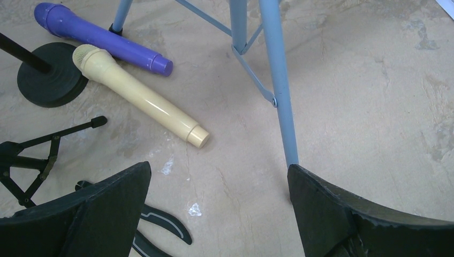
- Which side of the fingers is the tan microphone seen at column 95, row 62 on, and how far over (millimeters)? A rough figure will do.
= left by 185
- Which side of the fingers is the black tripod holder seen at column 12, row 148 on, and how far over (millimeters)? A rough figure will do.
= left by 236
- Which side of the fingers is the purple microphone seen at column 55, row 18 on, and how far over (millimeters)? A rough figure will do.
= left by 260
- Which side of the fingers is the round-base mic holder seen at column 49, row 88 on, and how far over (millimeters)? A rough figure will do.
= left by 268
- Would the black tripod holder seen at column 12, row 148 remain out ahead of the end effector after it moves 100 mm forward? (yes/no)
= No.
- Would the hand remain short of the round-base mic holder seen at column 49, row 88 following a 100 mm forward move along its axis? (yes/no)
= Yes.
